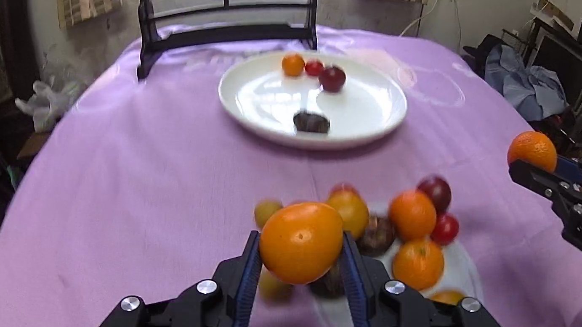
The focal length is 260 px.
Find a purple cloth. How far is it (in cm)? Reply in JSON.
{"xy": [143, 189], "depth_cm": 23.2}
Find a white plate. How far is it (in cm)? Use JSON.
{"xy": [264, 100], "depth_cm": 34.7}
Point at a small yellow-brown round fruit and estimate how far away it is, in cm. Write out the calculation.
Location: (264, 208)
Edge pixels: (255, 220), (275, 199)
Span in pixels = sqrt((275 - 255)^2 + (220 - 199)^2) = 29 px
True span: about 2.4 cm
Distance from the camera = focal length * true span / span in pixels = 260 * 2.4 / 29 = 21.5 cm
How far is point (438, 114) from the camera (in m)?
0.367
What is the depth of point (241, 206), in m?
0.232
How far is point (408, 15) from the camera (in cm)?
98.8
